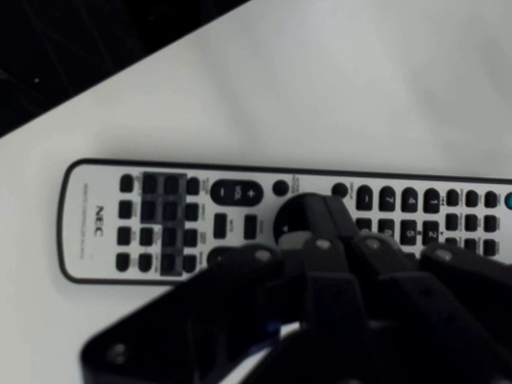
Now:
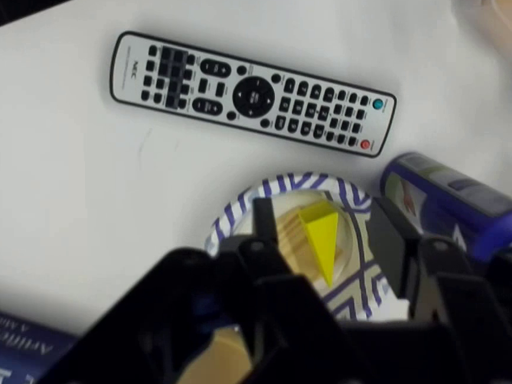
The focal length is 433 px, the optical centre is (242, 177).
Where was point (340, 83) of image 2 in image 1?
[444, 178]
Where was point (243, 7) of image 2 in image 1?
[262, 93]
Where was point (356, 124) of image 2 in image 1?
[488, 242]
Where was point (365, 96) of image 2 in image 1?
[490, 192]
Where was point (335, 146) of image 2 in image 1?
hidden
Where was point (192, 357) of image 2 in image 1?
on the gripper
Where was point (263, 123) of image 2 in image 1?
hidden
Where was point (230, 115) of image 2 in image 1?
hidden
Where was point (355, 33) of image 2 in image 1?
[440, 100]
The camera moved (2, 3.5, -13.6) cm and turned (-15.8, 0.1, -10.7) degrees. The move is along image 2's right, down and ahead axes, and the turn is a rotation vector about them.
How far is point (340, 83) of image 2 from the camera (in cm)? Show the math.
Same point in image 1: (444, 178)
Lens distortion: small
With the camera's turn undone = (444, 178) rotated by (15.8, -0.1, 10.7) degrees = (456, 96)
Shift in x = 456 - 340 = 116 px
Pixels from centre = 456 - 242 = 214 px
Depth = (focal length * move right - pixels from centre * move ahead) / shift = (433 * 2 - 214 * (-13.6)) / 116 = (866 - (-2910.4)) / 116 = 3776.4 / 116 = 32.6 cm
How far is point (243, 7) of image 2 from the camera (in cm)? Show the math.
Same point in image 1: (262, 93)
Lens distortion: small
With the camera's turn undone = (262, 93) rotated by (15.8, -0.1, 10.7) degrees = (292, -35)
Shift in x = 292 - 243 = 49 px
Pixels from centre = 292 - 242 = 50 px
Depth = (focal length * move right - pixels from centre * move ahead) / shift = (433 * 2 - 50 * (-13.6)) / 49 = (866 - (-680)) / 49 = 1546 / 49 = 31.6 cm
